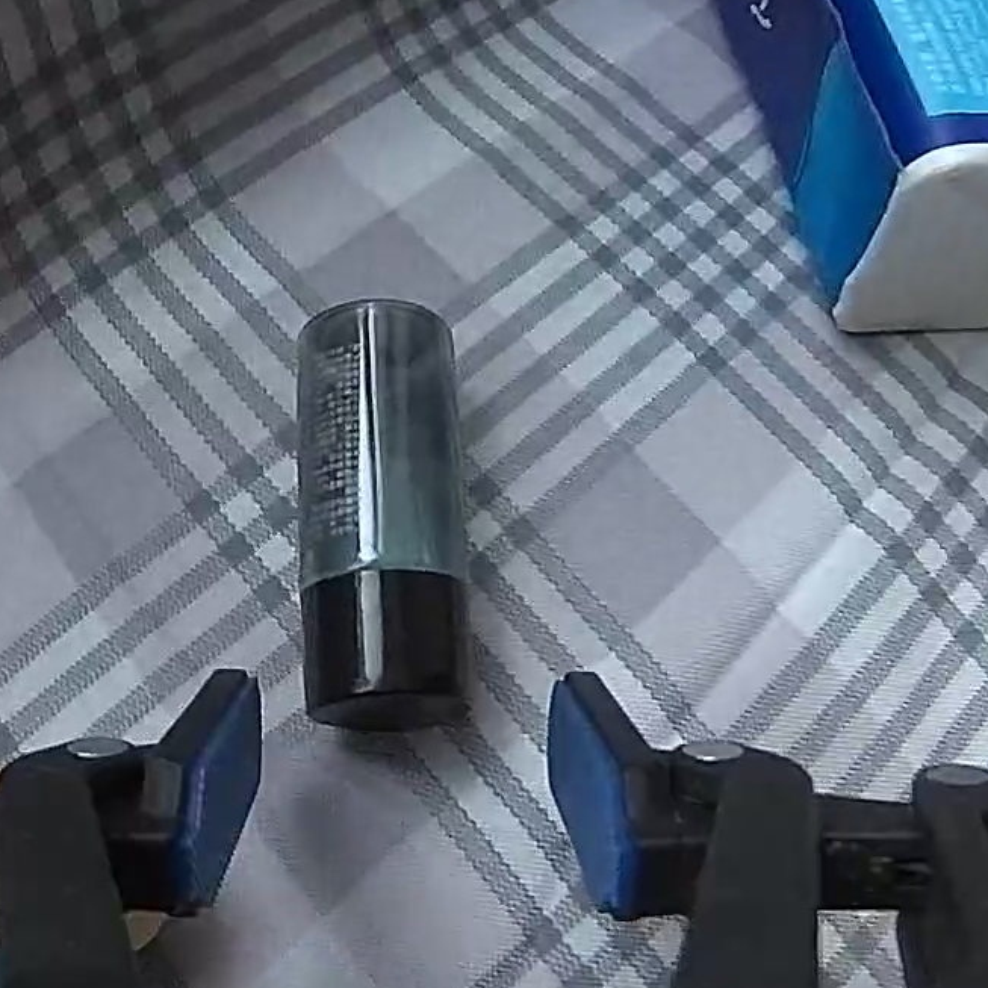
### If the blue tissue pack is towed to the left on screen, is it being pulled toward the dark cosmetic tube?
yes

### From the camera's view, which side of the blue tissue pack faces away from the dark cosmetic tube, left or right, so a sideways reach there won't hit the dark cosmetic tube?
right

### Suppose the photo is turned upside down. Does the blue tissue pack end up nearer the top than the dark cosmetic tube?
no

